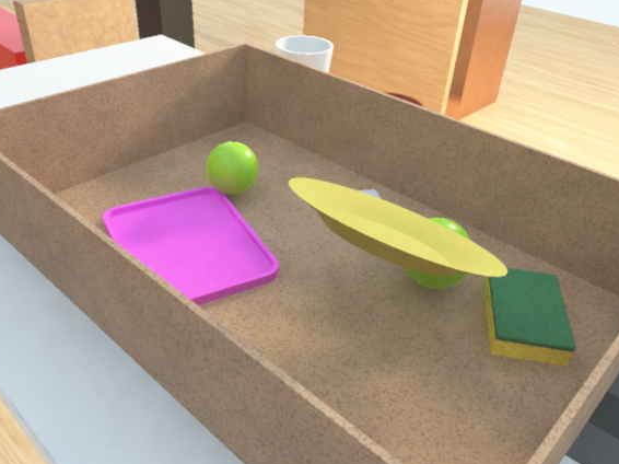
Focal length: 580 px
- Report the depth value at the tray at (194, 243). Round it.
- ~63 centimetres
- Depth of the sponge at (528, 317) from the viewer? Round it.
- ~53 centimetres
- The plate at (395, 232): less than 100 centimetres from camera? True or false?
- true
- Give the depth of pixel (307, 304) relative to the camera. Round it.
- ~56 centimetres
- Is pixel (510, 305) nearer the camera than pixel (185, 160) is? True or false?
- true
